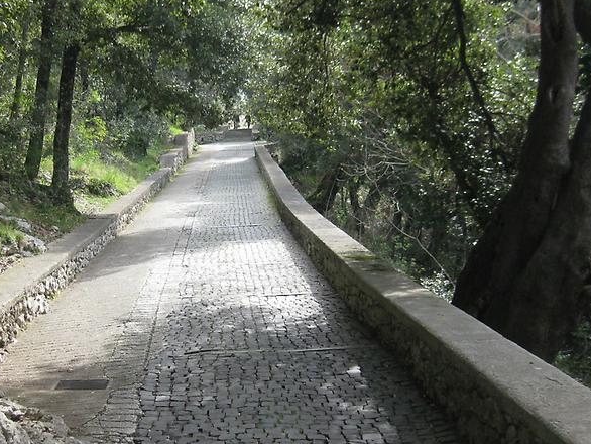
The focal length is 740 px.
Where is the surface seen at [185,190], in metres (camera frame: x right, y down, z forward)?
(-3.49, -1.01, 23.04)

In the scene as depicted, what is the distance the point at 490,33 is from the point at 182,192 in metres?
12.6

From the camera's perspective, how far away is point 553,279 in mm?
7348

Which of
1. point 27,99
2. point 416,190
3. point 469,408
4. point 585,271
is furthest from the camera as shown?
point 416,190

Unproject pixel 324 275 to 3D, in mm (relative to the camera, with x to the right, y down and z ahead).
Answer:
(397, 757, 10387)

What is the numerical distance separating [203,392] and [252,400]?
46 cm

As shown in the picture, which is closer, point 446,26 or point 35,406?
point 35,406

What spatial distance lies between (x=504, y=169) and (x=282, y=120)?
182 inches

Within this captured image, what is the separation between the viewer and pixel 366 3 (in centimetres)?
1122

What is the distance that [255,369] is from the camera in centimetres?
647

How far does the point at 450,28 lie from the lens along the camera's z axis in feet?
36.0

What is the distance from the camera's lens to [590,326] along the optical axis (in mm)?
13728

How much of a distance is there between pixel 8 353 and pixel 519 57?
1155 centimetres

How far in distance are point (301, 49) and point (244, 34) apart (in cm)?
452

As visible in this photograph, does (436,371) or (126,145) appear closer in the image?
(436,371)

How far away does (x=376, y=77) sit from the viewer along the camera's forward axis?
11791 mm

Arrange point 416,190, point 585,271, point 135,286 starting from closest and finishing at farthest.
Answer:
point 585,271 → point 135,286 → point 416,190

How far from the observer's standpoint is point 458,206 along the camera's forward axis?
11.7 m

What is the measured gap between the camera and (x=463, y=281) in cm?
849

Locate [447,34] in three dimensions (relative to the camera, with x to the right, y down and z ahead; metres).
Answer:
(2.21, -2.75, 11.00)

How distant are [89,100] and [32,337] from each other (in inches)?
484

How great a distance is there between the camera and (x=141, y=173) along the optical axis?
25012 millimetres

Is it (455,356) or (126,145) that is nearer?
(455,356)
